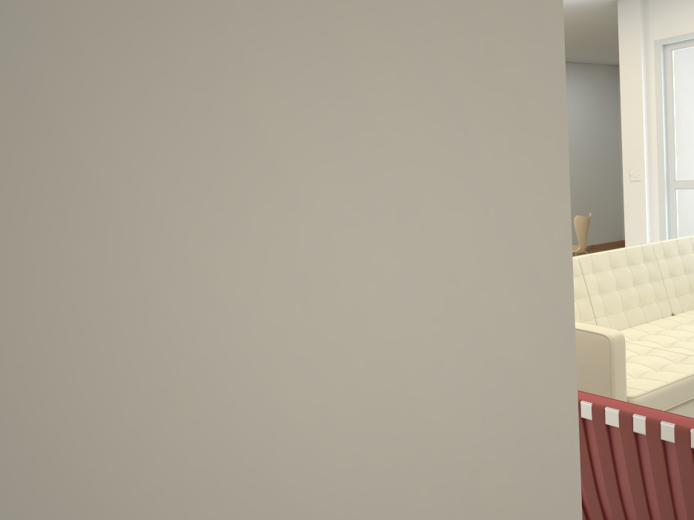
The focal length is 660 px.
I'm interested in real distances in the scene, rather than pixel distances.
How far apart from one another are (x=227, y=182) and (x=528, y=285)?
267 millimetres

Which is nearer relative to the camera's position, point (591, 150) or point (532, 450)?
point (532, 450)

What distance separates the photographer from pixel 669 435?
175 cm

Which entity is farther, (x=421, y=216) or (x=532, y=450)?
(x=532, y=450)

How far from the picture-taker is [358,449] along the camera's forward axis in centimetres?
44

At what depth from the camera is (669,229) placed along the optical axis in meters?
6.78

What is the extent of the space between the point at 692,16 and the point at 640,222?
82.1 inches

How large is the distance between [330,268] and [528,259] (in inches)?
7.3

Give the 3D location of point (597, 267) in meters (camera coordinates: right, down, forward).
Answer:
(1.58, 0.05, 4.15)

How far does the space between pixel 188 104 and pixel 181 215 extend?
6cm

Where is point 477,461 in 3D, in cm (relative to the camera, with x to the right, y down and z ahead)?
(10, 15, 51)

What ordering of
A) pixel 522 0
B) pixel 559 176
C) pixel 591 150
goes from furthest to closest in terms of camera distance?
1. pixel 591 150
2. pixel 559 176
3. pixel 522 0

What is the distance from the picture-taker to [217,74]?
1.21 ft

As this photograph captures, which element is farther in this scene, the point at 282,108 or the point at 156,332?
the point at 282,108

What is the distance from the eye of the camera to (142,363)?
360 mm

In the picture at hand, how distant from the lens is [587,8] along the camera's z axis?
705cm

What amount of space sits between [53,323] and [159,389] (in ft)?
0.22

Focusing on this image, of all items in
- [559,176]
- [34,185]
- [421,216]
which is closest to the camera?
[34,185]

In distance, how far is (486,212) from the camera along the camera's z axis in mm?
495

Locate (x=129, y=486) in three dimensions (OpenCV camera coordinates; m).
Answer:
(-0.12, 0.12, 0.36)

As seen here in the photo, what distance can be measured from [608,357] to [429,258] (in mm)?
2738

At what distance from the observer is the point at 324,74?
1.34 ft

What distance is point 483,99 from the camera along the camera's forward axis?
485 millimetres
